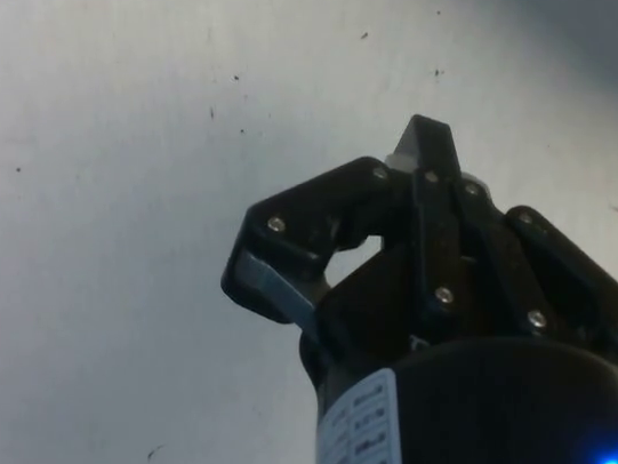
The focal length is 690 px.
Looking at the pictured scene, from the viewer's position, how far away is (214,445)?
0.489 m

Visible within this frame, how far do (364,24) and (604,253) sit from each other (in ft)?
0.681

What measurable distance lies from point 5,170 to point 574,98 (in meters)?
0.325

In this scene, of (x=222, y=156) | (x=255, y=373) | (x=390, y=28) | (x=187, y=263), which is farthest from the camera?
(x=255, y=373)

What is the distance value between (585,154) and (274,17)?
19.5cm

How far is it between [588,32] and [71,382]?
0.381 m

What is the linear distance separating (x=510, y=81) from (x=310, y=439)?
0.902ft

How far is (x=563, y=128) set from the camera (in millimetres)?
400

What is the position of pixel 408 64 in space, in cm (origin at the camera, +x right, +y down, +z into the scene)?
(5.5, -9.2, 38.4)

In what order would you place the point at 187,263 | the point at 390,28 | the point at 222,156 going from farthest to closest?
the point at 187,263 > the point at 222,156 > the point at 390,28

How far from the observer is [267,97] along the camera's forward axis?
39.0 centimetres

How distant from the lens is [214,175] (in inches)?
16.05

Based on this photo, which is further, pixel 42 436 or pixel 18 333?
pixel 42 436

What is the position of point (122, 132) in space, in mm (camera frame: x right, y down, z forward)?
(-104, -56, 397)

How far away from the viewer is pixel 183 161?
404mm

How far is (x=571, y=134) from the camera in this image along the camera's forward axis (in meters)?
0.401

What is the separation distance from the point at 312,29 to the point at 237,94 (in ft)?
0.178

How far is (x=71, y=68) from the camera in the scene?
0.382 m

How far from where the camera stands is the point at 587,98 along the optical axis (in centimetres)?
39.3

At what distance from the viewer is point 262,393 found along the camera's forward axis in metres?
0.472

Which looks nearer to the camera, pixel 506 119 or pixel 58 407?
pixel 506 119

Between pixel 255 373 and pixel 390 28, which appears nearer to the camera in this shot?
pixel 390 28

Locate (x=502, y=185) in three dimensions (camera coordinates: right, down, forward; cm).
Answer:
(11.6, -2.8, 41.4)
